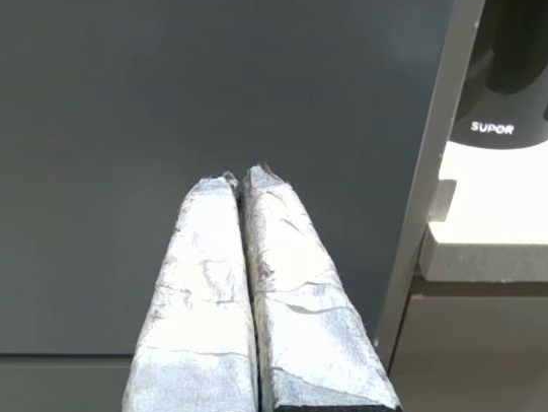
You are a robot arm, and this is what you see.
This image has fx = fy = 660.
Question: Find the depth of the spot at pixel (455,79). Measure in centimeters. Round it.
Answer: Estimated at 35 cm.

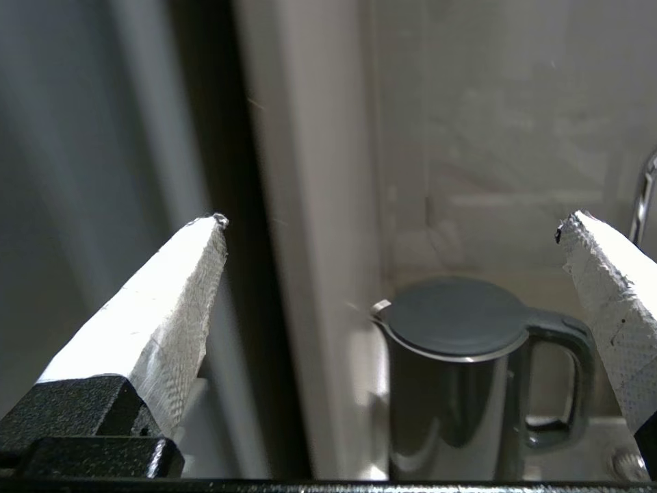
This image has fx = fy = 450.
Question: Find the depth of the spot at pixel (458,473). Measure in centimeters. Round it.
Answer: Estimated at 40 cm.

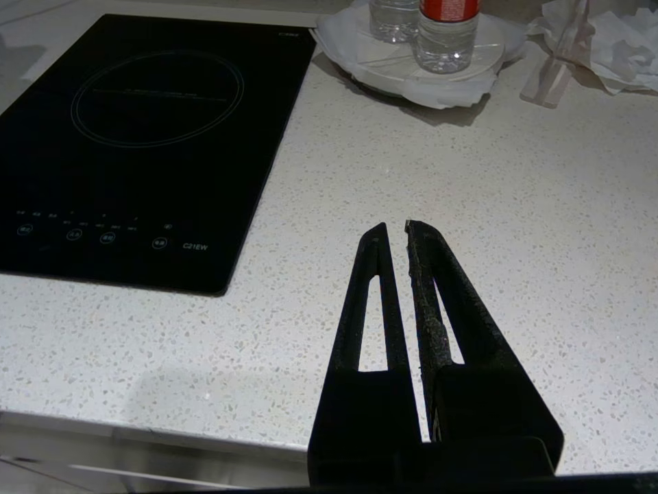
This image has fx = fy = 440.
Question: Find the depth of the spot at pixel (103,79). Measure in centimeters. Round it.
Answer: Estimated at 55 cm.

